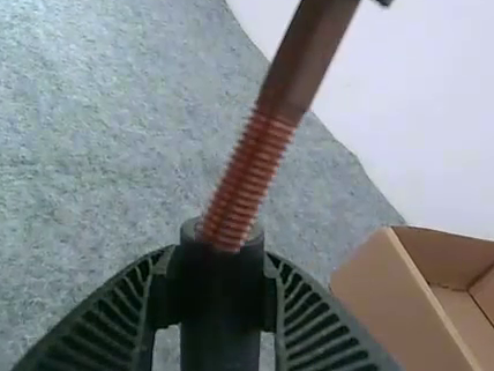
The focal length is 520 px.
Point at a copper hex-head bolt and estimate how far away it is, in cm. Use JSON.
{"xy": [326, 10], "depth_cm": 9.3}
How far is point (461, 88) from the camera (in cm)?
49.7
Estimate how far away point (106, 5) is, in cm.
52.8
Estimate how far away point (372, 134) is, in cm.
56.3
